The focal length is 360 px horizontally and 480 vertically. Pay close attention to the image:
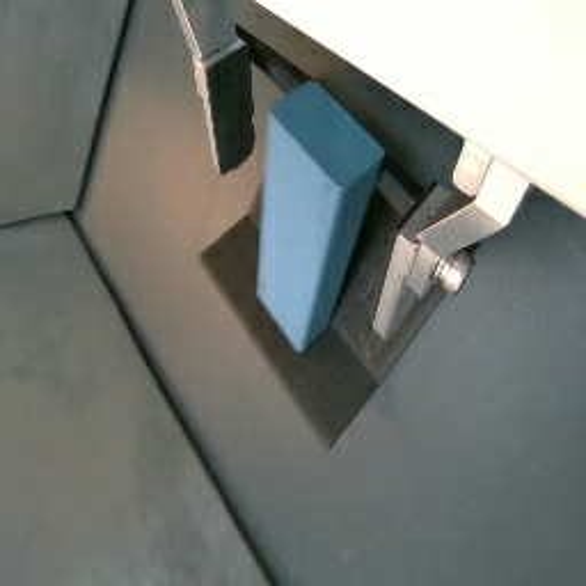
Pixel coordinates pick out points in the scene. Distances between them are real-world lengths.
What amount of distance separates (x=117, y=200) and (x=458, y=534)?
0.332 m

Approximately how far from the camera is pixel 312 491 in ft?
0.806

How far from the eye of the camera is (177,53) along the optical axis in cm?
27.4

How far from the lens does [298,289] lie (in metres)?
0.176

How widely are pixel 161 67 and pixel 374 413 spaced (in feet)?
0.834

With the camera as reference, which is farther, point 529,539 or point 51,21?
point 51,21

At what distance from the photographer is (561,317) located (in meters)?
0.163

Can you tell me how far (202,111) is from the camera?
26.6 cm

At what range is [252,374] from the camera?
26.4cm

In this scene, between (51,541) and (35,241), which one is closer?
(51,541)

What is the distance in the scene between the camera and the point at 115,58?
31.4 centimetres

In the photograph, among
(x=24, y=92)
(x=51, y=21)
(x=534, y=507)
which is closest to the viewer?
(x=534, y=507)

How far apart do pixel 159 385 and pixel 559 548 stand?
286mm

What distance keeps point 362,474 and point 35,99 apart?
1.180 ft

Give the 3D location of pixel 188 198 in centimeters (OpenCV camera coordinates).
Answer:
(-7.7, -5.6, 28.2)

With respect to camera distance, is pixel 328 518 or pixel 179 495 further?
pixel 179 495

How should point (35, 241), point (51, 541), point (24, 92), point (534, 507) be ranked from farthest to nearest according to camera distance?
point (35, 241) > point (24, 92) > point (51, 541) > point (534, 507)

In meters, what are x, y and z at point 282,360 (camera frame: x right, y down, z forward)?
(-0.002, 0.029, 0.207)

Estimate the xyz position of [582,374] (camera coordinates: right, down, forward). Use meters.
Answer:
(0.134, 0.028, 0.161)

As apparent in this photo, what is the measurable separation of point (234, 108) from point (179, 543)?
0.799 ft

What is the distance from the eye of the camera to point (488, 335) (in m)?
0.179

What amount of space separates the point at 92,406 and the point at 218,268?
170mm

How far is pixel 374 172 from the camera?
0.440 feet
